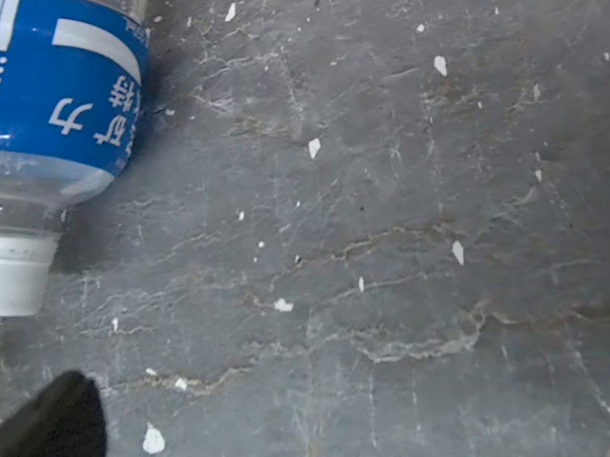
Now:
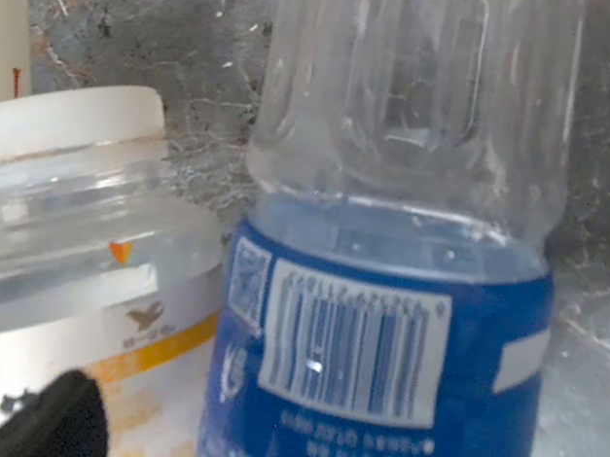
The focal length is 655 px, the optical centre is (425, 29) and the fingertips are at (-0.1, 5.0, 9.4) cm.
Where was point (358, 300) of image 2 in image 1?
out of view
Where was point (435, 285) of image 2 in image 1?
out of view
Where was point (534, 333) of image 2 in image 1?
[90, 24]
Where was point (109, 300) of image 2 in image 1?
out of view
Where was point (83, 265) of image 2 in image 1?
out of view
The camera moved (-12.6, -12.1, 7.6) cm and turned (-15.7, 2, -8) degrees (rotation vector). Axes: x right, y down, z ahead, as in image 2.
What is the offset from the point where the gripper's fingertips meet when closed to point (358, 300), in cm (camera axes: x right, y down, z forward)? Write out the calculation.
Same point in image 1: out of view, so can't triangulate
Depth by eye: about 10.2 cm
Right of the camera: about -1.0 cm
Down from the camera: about 4.0 cm
Offset = (right, down, depth) - fingertips = (-1.0, 4.0, 10.2) - (-0.1, 5.0, 9.4) = (-0.9, -1.0, 0.8) cm
Between the fingers? maybe
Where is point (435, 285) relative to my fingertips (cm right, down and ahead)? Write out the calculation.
Same point in image 1: out of view, so can't triangulate
Depth by eye: about 10.4 cm
Right of the camera: about 0.2 cm
Down from the camera: about 3.8 cm
Offset = (right, down, depth) - fingertips = (0.2, 3.8, 10.4) - (-0.1, 5.0, 9.4) = (0.3, -1.2, 1.0) cm
Between the fingers? maybe
